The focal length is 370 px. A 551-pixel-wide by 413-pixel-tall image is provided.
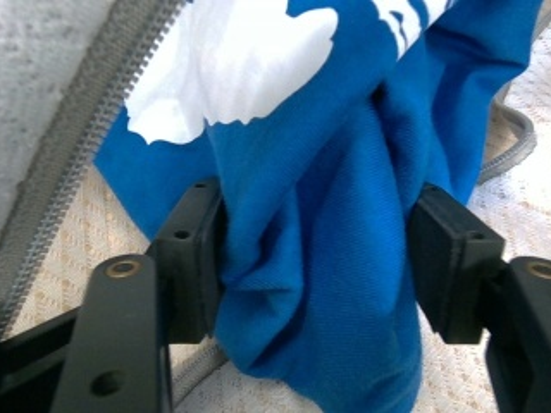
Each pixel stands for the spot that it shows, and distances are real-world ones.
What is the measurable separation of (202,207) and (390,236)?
0.114ft

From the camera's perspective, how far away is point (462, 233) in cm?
5.8

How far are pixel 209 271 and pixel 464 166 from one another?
0.260 feet

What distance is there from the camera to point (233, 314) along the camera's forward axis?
81 mm

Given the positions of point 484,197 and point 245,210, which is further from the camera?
point 484,197

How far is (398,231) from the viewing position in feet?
0.215

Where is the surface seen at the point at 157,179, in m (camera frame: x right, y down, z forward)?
(-0.031, -0.007, 0.100)

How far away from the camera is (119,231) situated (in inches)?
4.64

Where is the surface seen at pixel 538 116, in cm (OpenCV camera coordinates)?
(10.7, -3.7, 14.7)

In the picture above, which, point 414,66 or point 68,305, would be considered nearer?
point 414,66

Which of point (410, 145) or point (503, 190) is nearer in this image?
point (410, 145)

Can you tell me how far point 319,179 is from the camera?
0.222 feet

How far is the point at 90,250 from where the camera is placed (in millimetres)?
115

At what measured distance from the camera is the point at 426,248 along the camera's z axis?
0.067m

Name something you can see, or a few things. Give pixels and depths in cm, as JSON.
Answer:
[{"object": "garment", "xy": [329, 258], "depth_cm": 6.8}]

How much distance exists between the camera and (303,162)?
0.061 m

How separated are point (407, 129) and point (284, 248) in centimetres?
3.1

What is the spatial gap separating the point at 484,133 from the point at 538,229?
2.02 inches
